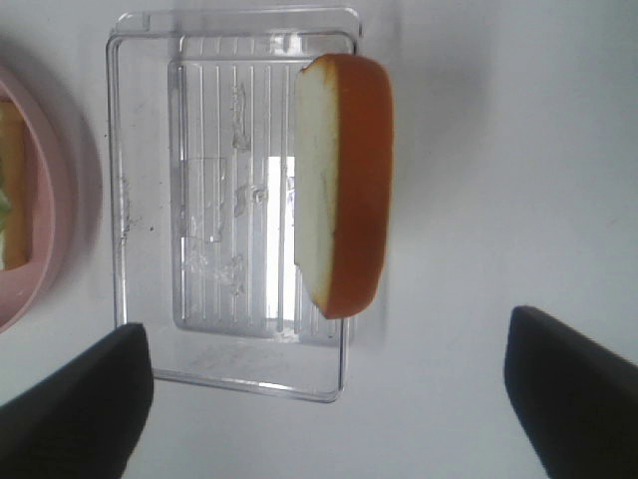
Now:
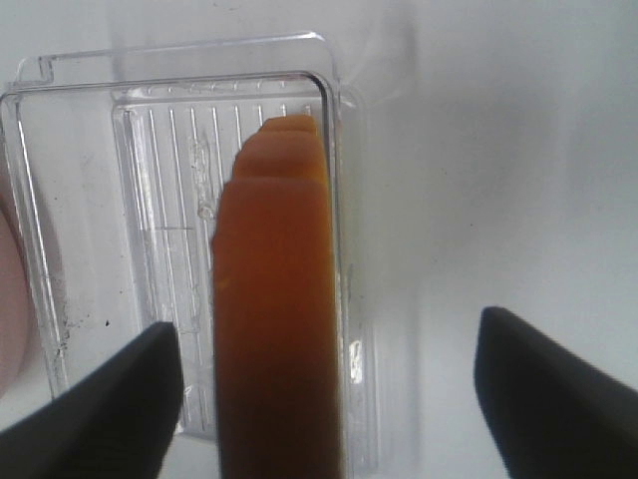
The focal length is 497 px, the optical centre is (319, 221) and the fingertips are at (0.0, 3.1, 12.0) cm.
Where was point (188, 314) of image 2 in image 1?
[213, 227]
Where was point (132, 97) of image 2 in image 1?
[186, 55]
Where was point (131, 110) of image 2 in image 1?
[184, 65]
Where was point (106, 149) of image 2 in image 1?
[160, 95]
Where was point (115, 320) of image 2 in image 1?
[156, 228]
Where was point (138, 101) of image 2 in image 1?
[190, 58]
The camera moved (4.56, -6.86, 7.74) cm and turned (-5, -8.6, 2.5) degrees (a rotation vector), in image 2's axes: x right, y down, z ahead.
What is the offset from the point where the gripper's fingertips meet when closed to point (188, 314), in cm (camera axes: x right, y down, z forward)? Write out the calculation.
Match in image 1: (213, 227)
Lens distortion: small
Without the rotation = (213, 227) rotated by (5, 8.6, -2.5) degrees = (288, 187)
Disparity in y = 187 - 314 = -127 px
Pixels from centre = 187 - 221 = -34 px
Depth = (focal length · move down - pixels from centre · move ahead) / disparity = (497 · (-6.86) - (-34) · 7.74) / (-127) = (-3409.42 - (-263.16)) / (-127) = -3146.26 / (-127) = 24.8 cm
Right of the camera = (x - centre x) · depth / focal length = (188 - 319) · 24.8 / 497 = -6.5 cm
Down from the camera = (y - centre y) · depth / focal length = (314 - 221) · 24.8 / 497 = 4.6 cm
Offset = (right, down, depth) - fingertips = (-6.5, 4.6, 24.8) - (0.0, 3.1, 12.0) = (-6.5, 1.5, 12.8) cm
Between the fingers? no
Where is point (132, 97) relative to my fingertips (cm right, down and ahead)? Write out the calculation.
Match in image 1: (186, 55)
Lens distortion: small
Without the rotation = (186, 55) rotated by (5, 8.6, -2.5) degrees = (252, 15)
Disparity in x = 252 - 132 = 120 px
Pixels from centre = 252 - 319 = -67 px
Depth = (focal length · move right - pixels from centre · move ahead) / disparity = (497 · 4.56 - (-67) · 7.74) / 120 = (2266.32 - (-518.58)) / 120 = 2784.9 / 120 = 23.2 cm
Right of the camera = (x - centre x) · depth / focal length = (132 - 319) · 23.2 / 497 = -8.7 cm
Down from the camera = (y - centre y) · depth / focal length = (97 - 221) · 23.2 / 497 = -5.8 cm
Offset = (right, down, depth) - fingertips = (-8.7, -5.8, 23.2) - (0.0, 3.1, 12.0) = (-8.7, -8.9, 11.2) cm
Between the fingers? no
